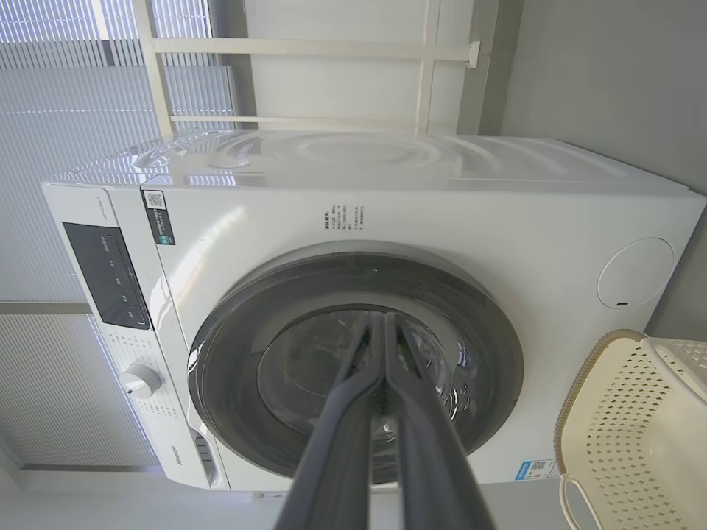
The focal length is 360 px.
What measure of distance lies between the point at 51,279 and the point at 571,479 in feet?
5.821

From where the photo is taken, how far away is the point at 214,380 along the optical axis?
477 millimetres

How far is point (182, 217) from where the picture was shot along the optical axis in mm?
417

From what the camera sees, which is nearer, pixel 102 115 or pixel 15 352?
pixel 102 115

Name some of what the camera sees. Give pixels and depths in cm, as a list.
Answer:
- control panel [104, 275]: 46.2 cm
- knob [139, 380]: 52.8 cm
- door [233, 353]: 47.0 cm

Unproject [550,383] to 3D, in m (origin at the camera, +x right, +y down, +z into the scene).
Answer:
(0.306, 0.185, 0.544)

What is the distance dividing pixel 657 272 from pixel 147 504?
7.481 ft

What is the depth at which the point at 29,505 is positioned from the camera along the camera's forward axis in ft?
5.887

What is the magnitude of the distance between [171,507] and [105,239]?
1.911 meters

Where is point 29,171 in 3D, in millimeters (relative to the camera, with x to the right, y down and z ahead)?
(-1093, -314, 1234)

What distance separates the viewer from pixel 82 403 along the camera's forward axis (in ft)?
5.643

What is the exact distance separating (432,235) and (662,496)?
0.488 metres

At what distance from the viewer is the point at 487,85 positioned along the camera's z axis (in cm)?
91.7

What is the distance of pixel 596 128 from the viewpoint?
0.633 m

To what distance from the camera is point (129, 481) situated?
1898 mm

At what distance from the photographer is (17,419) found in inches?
70.08

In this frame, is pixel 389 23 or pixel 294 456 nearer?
pixel 294 456

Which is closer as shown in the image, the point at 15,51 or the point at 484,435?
the point at 484,435
